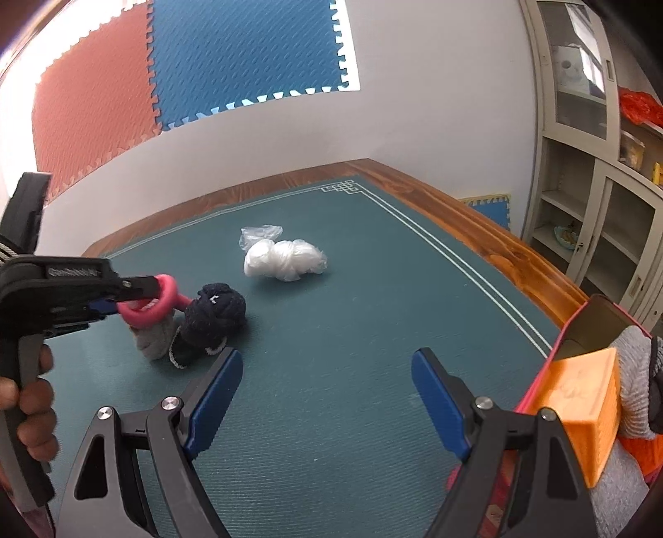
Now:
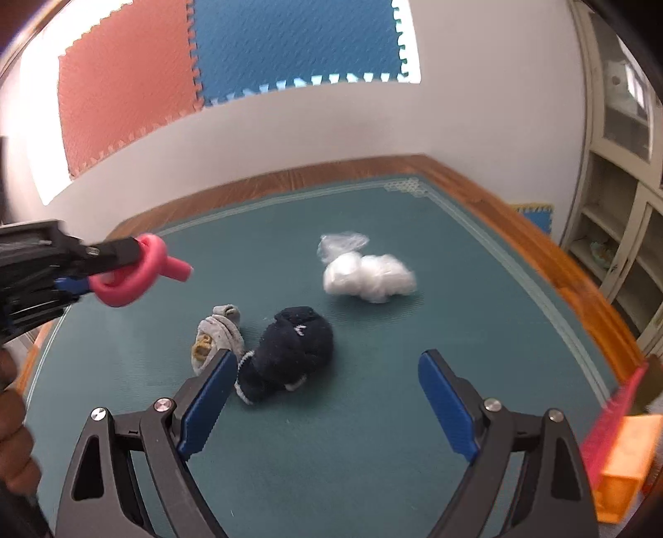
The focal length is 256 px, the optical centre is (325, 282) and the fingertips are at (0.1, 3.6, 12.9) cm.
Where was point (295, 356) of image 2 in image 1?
[208, 319]
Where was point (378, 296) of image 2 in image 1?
[289, 275]
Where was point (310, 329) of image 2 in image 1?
[223, 299]
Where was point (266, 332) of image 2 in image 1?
[190, 305]
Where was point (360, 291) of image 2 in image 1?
[274, 272]
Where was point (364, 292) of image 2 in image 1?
[277, 272]
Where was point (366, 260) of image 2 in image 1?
[278, 244]
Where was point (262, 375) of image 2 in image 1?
[187, 342]
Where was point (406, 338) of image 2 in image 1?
[314, 308]
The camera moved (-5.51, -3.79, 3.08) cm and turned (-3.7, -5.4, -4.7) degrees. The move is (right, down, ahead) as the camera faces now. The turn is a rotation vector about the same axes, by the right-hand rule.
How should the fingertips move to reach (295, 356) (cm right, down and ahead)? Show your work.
Match in image 1: (208, 319)
Lens distortion: small
Corrected for the turn = (208, 319) rotated by (3.7, 5.4, 4.7) degrees = (235, 293)
Shift in y = 293 − 356 = -63 px
Pixels from centre = 293 − 282 = 11 px
Depth = (focal length × move down − pixels from centre × move ahead) ÷ shift = (256 × (-3.79) − 11 × 3.08) ÷ (-63) = (-970.24 − 33.88) ÷ (-63) = -1004.12 ÷ (-63) = 15.9 cm
Right of the camera ≈ -1.9 cm
Down from the camera ≈ 4.8 cm
From the fingertips = (right, down, depth) − fingertips = (-1.9, 4.8, 15.9) − (0.1, 3.6, 12.9) = (-2.0, 1.2, 3.0) cm
If I closed now, would that point be between the fingertips? no
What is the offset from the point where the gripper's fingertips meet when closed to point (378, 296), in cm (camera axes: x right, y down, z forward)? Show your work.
Match in image 1: (289, 275)
Lens distortion: small
Corrected for the turn = (289, 275) rotated by (3.7, 5.4, 4.7) degrees = (315, 257)
Shift in x = 315 − 378 = -63 px
Pixels from centre = 315 − 325 = -10 px
Depth = (focal length × move right − pixels from centre × move ahead) ÷ shift = (256 × (-5.51) − (-10) × 3.08) ÷ (-63) = (-1410.56 − (-30.8)) ÷ (-63) = -1379.76 ÷ (-63) = 21.9 cm
Right of the camera = (x − centre x) × depth ÷ focal length = (378 − 325) × 21.9 ÷ 256 = 4.5 cm
Down from the camera = (y − centre y) × depth ÷ focal length = (296 − 282) × 21.9 ÷ 256 = 1.2 cm
From the fingertips = (right, down, depth) − fingertips = (4.5, 1.2, 21.9) − (0.1, 3.6, 12.9) = (4.4, -2.4, 9.0) cm
If I closed now, would that point be between the fingertips? no
